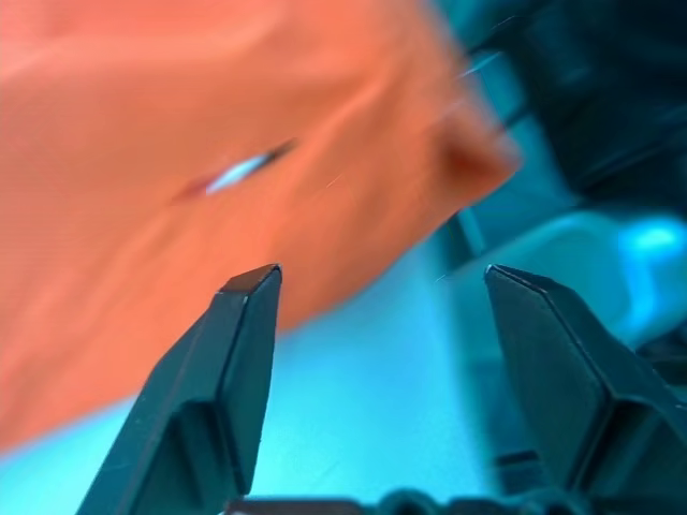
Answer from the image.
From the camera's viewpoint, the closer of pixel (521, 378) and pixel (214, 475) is pixel (214, 475).
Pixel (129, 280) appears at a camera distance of 130 mm.
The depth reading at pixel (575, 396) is 68 mm.
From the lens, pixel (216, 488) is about 67 mm away.
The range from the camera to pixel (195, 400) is 61 mm.
